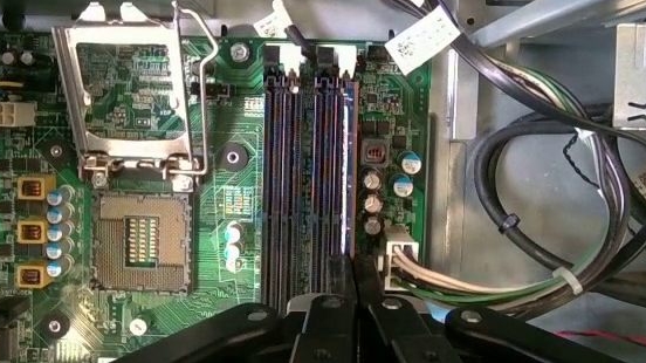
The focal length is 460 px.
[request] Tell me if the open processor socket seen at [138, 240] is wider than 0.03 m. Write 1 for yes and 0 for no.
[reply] 1
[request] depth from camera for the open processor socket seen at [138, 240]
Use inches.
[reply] 7.6
